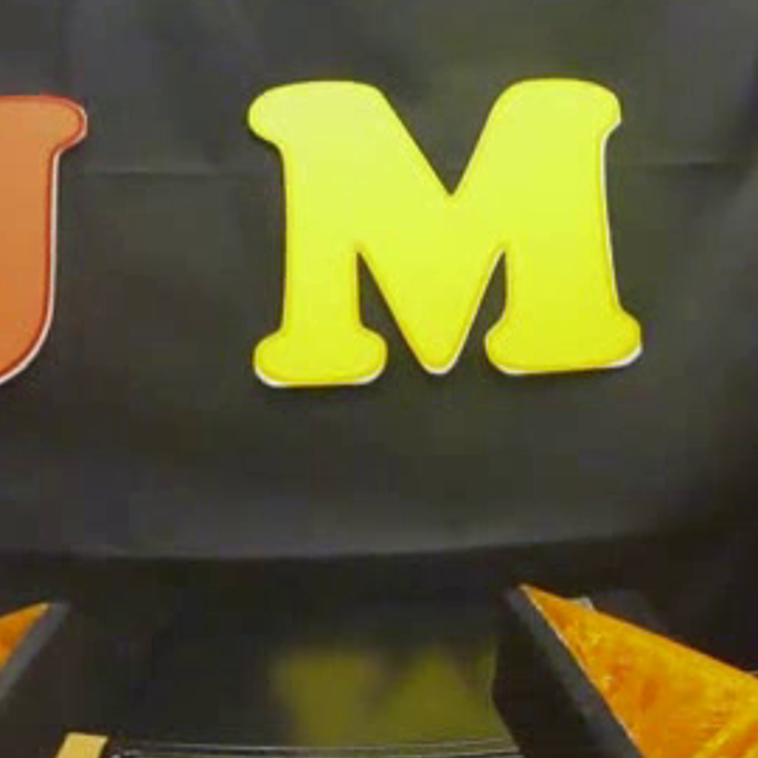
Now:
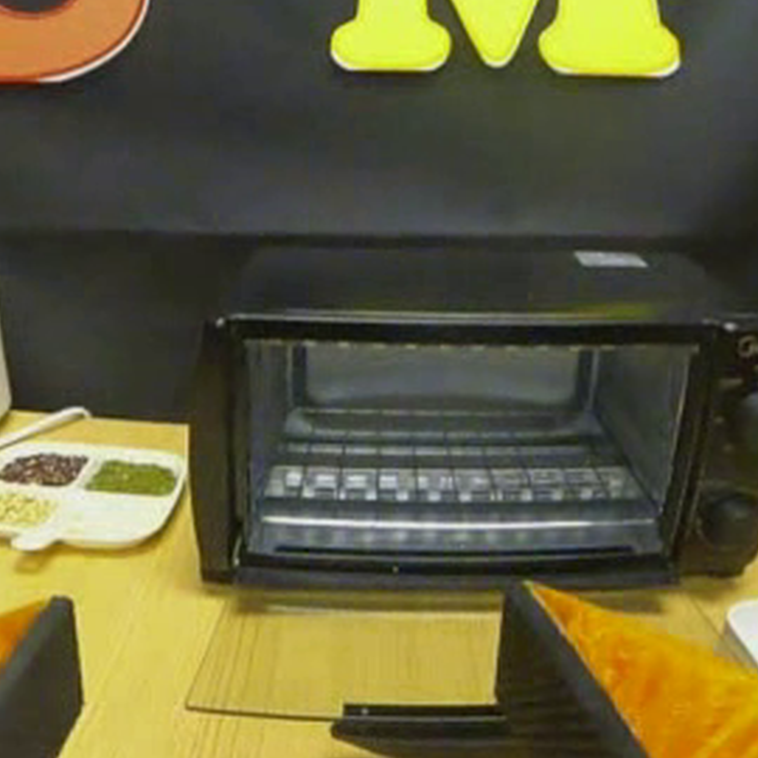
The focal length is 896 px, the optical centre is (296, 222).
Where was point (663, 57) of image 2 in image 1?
[623, 344]
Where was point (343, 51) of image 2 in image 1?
[268, 367]
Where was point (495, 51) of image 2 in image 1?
[437, 357]
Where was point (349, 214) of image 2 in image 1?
[280, 537]
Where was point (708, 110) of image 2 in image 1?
[672, 391]
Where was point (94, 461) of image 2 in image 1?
out of view
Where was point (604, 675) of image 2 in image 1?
on the gripper
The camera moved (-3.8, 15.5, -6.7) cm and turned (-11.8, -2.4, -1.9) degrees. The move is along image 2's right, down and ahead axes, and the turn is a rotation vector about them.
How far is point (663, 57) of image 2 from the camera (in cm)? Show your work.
Match in image 1: (623, 344)
Lens distortion: too large to triangulate
Estimated depth ≈ 80.7 cm
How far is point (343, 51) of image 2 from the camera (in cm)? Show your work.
Match in image 1: (268, 367)
Lens distortion: too large to triangulate
Estimated depth ≈ 81.7 cm
